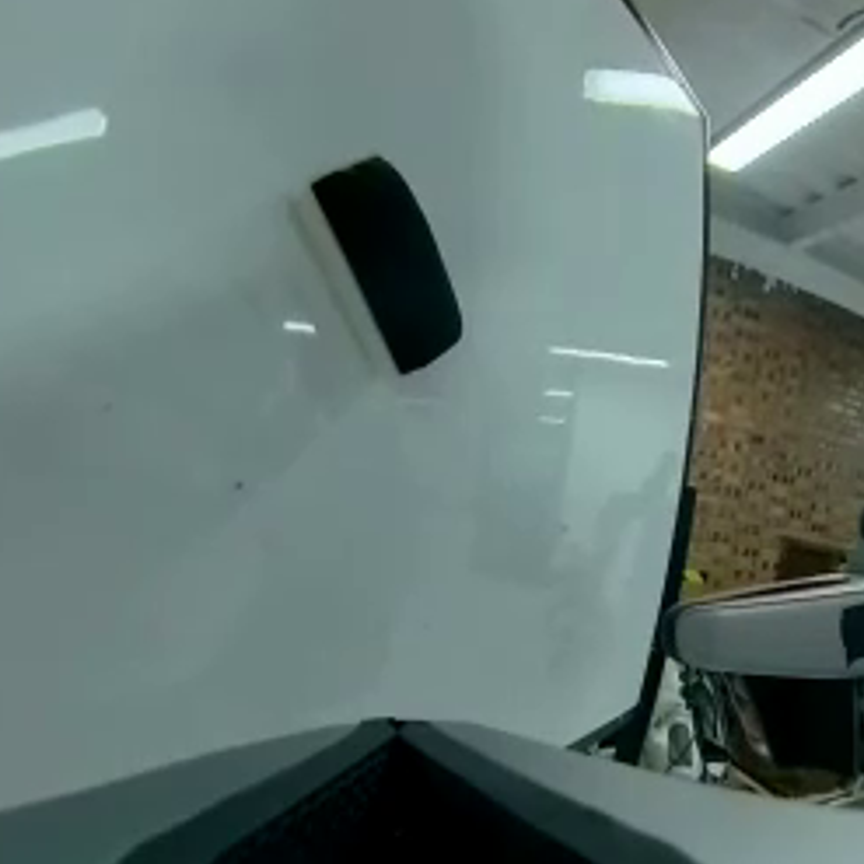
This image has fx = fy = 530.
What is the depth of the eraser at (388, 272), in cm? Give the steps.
Real size: about 11.7 cm
Opposite edges: (336, 168), (433, 362)
Size in the image = sqrt((433 - 336)^2 + (362 - 168)^2) = 217 px
Depth = focal length * real size / size in the image = 530 * 11.7 / 217 = 28.6 cm
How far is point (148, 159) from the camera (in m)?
0.205
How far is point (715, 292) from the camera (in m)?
2.632
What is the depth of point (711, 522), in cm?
258.9
